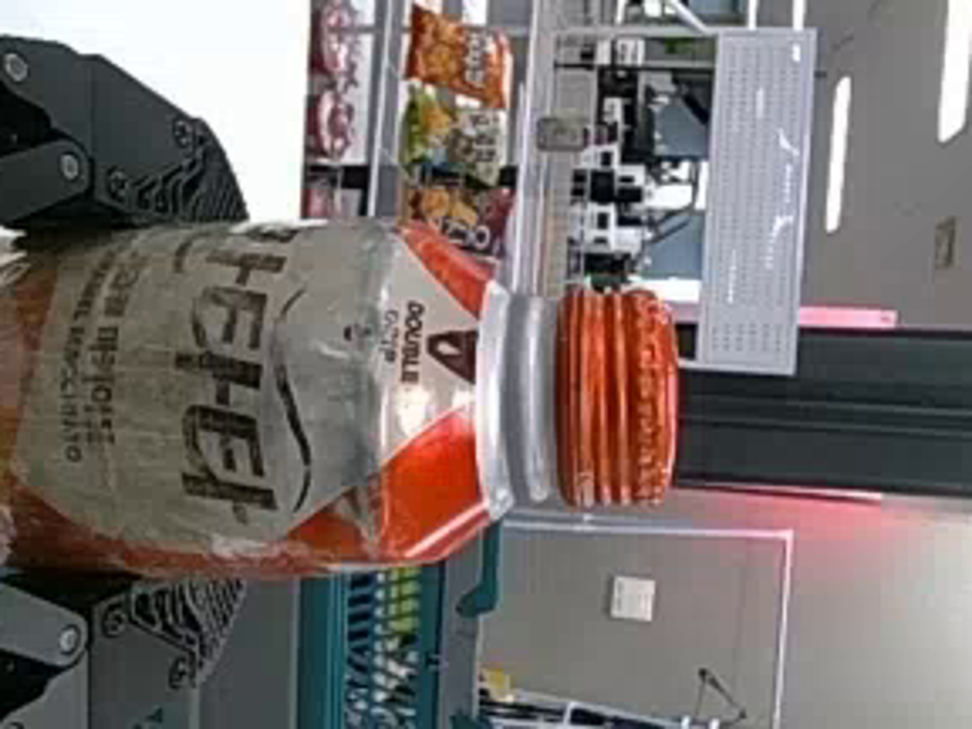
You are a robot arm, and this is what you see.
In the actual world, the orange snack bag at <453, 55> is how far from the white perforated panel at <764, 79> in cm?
62.7 cm

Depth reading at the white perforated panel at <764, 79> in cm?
145.0 cm

